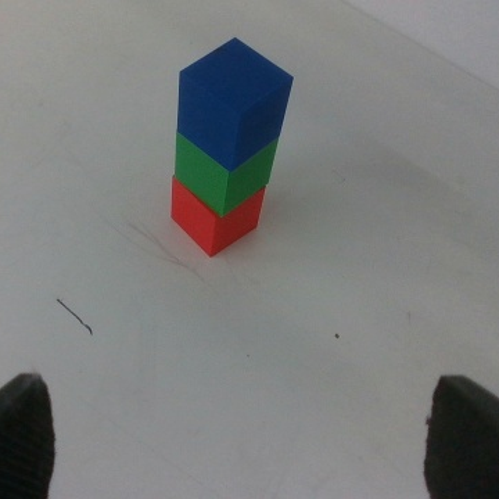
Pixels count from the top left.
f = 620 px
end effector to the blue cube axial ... 28.0 cm.
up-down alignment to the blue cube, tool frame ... 3.6 cm up.
